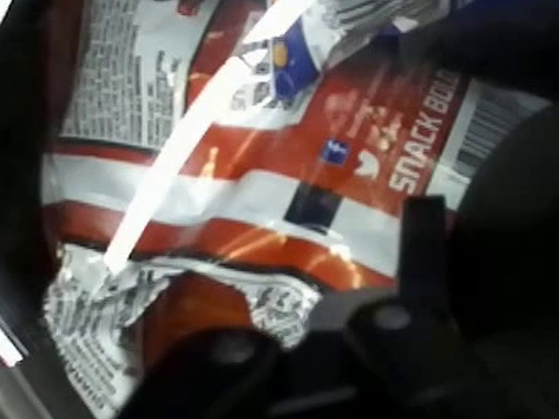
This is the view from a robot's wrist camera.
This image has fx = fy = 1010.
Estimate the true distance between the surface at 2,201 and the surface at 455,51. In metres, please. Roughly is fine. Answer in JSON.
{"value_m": 0.11}
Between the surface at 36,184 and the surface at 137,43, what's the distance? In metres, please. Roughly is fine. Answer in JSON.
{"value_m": 0.04}
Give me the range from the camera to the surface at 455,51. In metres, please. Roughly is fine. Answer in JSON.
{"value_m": 0.21}
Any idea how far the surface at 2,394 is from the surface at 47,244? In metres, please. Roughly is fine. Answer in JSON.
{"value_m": 0.04}
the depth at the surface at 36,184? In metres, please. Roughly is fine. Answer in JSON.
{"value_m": 0.25}
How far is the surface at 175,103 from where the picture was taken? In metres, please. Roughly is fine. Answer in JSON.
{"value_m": 0.22}
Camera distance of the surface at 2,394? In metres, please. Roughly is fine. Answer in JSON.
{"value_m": 0.24}
